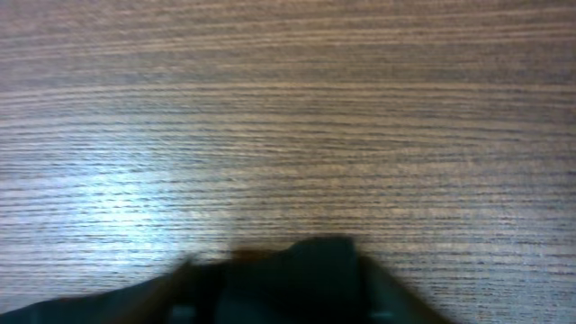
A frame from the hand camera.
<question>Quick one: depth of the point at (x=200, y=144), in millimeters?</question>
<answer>114 mm</answer>
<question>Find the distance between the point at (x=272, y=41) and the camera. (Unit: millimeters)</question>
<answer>115 mm</answer>
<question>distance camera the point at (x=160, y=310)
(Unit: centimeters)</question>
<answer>6.2 cm</answer>
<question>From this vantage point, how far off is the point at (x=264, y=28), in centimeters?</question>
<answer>11.6 cm</answer>
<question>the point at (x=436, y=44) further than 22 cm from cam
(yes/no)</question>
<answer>no</answer>
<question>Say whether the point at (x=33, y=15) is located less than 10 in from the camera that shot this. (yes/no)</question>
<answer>yes</answer>
